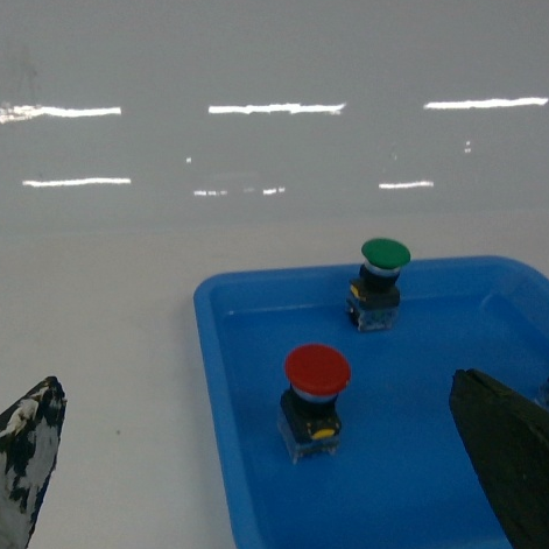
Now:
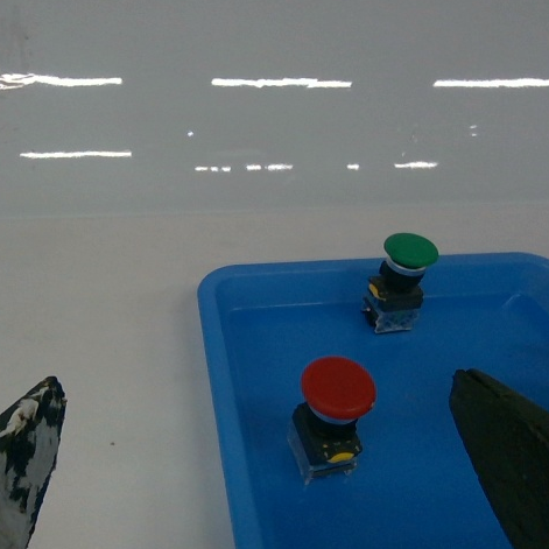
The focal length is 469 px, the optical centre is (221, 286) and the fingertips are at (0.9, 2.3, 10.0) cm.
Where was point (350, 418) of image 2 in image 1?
[328, 395]
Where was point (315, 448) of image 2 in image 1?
[300, 426]
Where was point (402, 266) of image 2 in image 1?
[378, 267]
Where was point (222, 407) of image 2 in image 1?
[216, 396]
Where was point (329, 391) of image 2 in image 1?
[309, 372]
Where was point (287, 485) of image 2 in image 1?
[277, 466]
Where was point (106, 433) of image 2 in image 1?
[108, 428]
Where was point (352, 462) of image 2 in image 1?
[334, 439]
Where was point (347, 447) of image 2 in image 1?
[329, 424]
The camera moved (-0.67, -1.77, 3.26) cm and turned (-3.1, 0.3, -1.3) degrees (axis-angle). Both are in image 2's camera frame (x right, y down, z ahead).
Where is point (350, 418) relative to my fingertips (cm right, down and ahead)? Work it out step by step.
Same point in image 1: (328, 395)
Lens distortion: small
Corrected for the turn = (328, 395) rotated by (3.1, -0.3, 1.3) degrees = (322, 371)
Parallax in y = 371 - 418 = -47 px
Pixels from centre = 371 - 286 = 85 px
Depth = (focal length × move down - pixels from centre × move ahead) / parallax = (469 × (-1.77) - 85 × 3.26) / (-47) = (-830.13 - 277.1) / (-47) = -1107.23 / (-47) = 23.6 cm
Right of the camera = (x - centre x) × depth / focal length = (350 - 221) × 23.6 / 469 = 6.5 cm
Down from the camera = (y - centre y) × depth / focal length = (418 - 286) × 23.6 / 469 = 6.6 cm
From the fingertips = (right, down, depth) - fingertips = (6.5, 6.6, 23.6) - (0.9, 2.3, 10.0) = (5.6, 4.3, 13.6) cm
Between the fingers? no
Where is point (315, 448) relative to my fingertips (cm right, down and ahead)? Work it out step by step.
Same point in image 1: (300, 426)
Lens distortion: small
Corrected for the turn = (300, 426) rotated by (3.1, -0.3, 1.3) degrees = (293, 400)
Parallax in y = 400 - 448 = -48 px
Pixels from centre = 400 - 286 = 114 px
Depth = (focal length × move down - pixels from centre × move ahead) / parallax = (469 × (-1.77) - 114 × 3.26) / (-48) = (-830.13 - 371.64) / (-48) = -1201.77 / (-48) = 25.0 cm
Right of the camera = (x - centre x) × depth / focal length = (315 - 221) × 25.0 / 469 = 5.0 cm
Down from the camera = (y - centre y) × depth / focal length = (448 - 286) × 25.0 / 469 = 8.6 cm
From the fingertips = (right, down, depth) - fingertips = (5.0, 8.6, 25.0) - (0.9, 2.3, 10.0) = (4.1, 6.3, 15.0) cm
Between the fingers? no
